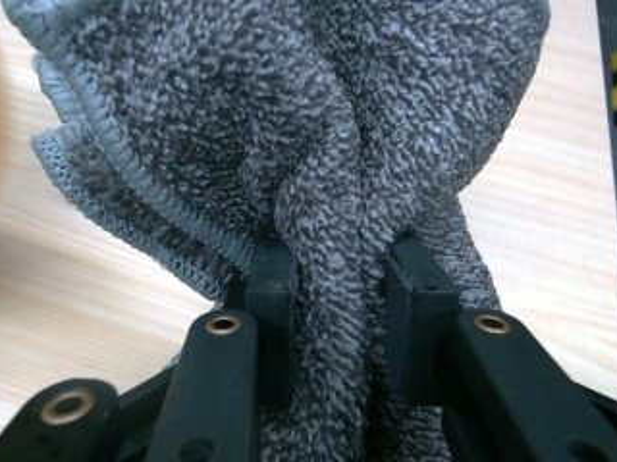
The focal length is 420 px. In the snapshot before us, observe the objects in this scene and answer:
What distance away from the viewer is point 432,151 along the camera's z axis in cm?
7.7

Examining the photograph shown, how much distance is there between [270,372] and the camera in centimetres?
7.2

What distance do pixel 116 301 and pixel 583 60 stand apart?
13.67 inches

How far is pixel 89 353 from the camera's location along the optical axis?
18.1cm

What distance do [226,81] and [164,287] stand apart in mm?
149

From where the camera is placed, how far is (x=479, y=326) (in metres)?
0.07

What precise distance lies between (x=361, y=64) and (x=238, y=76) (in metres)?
0.02

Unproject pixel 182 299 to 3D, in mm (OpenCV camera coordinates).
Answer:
(-60, 32, 196)

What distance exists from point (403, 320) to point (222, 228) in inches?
1.57

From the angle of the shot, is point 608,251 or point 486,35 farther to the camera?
point 608,251

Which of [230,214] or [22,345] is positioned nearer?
[230,214]

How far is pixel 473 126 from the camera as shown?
0.08 metres

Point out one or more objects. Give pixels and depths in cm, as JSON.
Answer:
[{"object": "grey cloth", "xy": [303, 126], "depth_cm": 7.3}]

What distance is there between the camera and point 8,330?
184 mm

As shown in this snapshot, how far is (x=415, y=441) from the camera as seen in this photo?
8.3 centimetres

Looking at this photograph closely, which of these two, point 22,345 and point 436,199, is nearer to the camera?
point 436,199

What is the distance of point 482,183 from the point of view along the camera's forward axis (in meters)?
0.24

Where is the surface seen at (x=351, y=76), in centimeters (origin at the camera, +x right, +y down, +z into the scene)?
(0.8, -2.9, 7.8)
